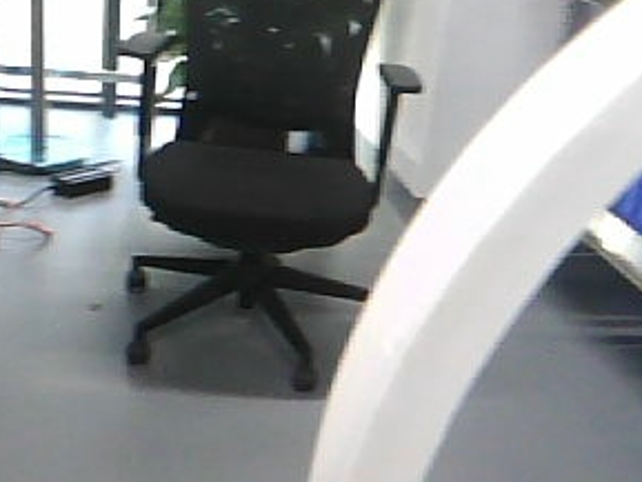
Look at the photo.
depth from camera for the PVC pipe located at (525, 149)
~0.3 feet.
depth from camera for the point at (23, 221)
~9.6 feet.
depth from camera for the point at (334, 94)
~8.1 feet.
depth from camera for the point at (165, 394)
~7.2 feet.
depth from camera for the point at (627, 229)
~7.9 feet.
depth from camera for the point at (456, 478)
~6.8 feet.
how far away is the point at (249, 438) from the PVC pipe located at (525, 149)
~6.7 feet.
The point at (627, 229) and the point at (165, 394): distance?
~3.4 feet.
